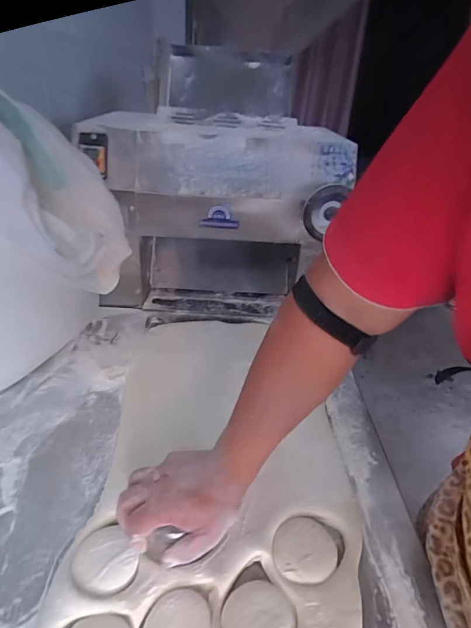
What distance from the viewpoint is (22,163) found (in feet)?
1.744

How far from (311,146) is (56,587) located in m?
0.876

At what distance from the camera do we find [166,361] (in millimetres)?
724

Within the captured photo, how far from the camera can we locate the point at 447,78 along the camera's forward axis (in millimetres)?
255

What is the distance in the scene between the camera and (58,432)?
60.3 centimetres

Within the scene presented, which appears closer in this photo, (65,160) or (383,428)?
(65,160)

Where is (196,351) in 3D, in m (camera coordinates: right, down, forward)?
(-0.078, 0.074, 0.763)

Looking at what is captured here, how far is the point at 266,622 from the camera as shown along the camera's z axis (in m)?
0.391

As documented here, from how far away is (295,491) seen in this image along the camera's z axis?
1.705ft

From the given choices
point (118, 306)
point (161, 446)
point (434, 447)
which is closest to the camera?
point (161, 446)

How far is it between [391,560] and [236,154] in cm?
74.3

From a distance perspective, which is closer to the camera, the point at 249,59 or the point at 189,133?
the point at 189,133

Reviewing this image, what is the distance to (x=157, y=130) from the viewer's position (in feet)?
2.569

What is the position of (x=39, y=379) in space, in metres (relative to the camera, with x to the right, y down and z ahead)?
(-0.355, 0.118, 0.702)

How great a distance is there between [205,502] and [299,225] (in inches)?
24.53

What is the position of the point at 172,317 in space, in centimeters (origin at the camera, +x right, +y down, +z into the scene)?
(-14.7, 0.9, 89.6)

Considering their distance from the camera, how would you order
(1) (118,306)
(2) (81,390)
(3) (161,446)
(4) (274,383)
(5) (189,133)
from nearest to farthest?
(4) (274,383)
(3) (161,446)
(2) (81,390)
(5) (189,133)
(1) (118,306)

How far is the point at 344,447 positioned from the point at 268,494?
6.42 inches

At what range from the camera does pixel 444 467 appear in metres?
1.510

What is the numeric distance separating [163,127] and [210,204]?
18.2 centimetres

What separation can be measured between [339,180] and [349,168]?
42mm

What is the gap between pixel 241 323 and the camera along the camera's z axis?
0.882 metres
